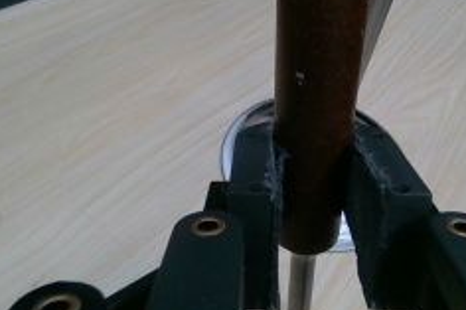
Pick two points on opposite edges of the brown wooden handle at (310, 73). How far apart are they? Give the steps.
Actual size ≈ 1.7 cm
Edges: (274, 73), (359, 75)
Size in pixels = √((359 − 274)² + (75 − 73)²) = 85 px
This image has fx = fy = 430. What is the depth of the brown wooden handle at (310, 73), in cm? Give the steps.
Depth = focal length × actual size ÷ size in pixels = 430 × 1.7 ÷ 85 = 8.6 cm
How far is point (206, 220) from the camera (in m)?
0.072
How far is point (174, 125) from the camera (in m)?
0.337
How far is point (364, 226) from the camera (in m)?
0.086
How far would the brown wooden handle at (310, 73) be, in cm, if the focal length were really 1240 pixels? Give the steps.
Depth = focal length × actual size ÷ size in pixels = 1240 × 1.7 ÷ 85 = 24.8 cm
